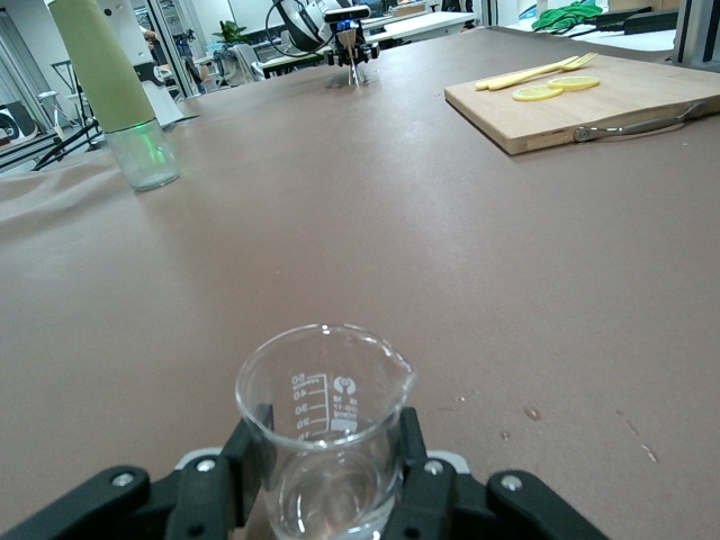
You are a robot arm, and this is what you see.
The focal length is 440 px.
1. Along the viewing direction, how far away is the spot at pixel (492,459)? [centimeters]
15.6 centimeters
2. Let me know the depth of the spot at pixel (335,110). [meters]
0.803 meters
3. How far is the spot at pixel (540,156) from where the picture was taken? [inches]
15.6 inches
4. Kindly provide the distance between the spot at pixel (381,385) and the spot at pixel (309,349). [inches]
1.2 inches
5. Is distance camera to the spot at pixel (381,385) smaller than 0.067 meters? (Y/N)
N
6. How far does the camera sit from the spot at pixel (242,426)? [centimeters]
13.9 centimeters
